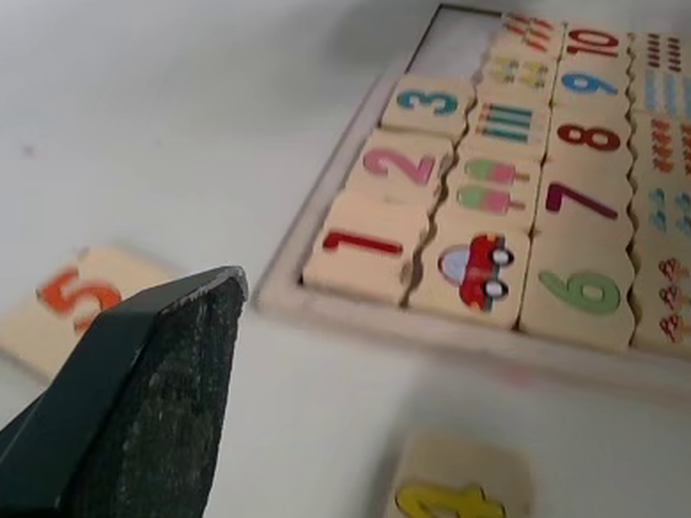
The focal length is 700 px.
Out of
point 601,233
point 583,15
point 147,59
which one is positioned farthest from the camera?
point 583,15

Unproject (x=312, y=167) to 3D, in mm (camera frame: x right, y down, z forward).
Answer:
(-10, -29, 218)

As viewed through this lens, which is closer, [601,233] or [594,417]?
[594,417]

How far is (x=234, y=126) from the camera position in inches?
9.23

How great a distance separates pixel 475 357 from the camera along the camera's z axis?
0.540 feet

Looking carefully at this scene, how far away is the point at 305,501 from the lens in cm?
14.1

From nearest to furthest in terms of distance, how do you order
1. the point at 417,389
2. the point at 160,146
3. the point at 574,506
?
1. the point at 574,506
2. the point at 417,389
3. the point at 160,146

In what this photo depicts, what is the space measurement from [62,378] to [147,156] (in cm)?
16.2

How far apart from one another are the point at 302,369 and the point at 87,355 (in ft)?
0.30

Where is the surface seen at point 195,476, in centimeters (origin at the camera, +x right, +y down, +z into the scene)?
(-1.7, 2.5, 8.5)

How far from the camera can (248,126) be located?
0.23 meters

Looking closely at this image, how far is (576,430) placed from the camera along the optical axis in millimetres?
151

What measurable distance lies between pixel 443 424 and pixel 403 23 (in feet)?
0.64

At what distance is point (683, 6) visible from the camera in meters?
0.32

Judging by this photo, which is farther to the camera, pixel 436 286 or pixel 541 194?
pixel 541 194

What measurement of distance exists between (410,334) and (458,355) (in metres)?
0.01

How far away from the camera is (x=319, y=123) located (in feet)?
0.78

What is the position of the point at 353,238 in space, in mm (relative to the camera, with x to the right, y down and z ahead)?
(3, -6, 188)

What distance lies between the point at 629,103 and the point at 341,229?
128 mm

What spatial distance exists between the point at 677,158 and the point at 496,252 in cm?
8.3

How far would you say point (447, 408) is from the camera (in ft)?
0.51

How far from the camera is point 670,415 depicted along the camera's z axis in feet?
0.50

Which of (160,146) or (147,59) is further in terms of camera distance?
(147,59)
